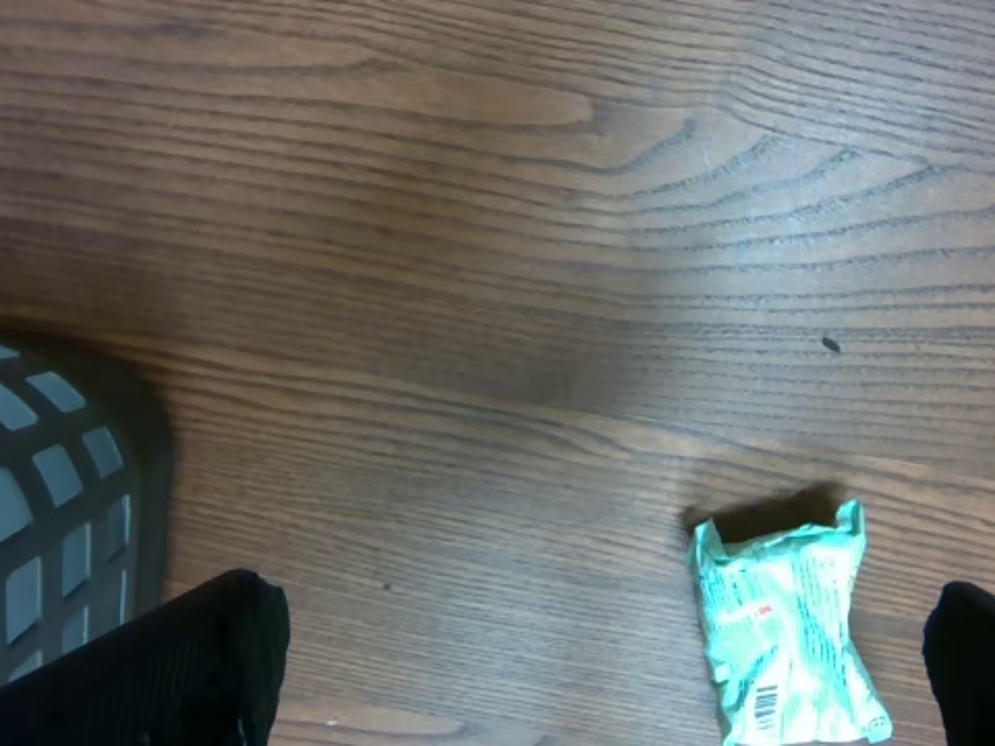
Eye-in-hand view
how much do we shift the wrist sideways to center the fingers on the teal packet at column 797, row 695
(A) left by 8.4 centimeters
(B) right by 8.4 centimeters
(B)
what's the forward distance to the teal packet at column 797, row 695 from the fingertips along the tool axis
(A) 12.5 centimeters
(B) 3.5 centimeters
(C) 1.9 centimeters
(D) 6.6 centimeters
(A)
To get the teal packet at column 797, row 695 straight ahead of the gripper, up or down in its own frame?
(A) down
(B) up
(A)
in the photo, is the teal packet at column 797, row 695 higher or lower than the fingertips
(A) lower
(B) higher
(A)
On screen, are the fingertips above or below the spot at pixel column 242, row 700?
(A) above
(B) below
(A)
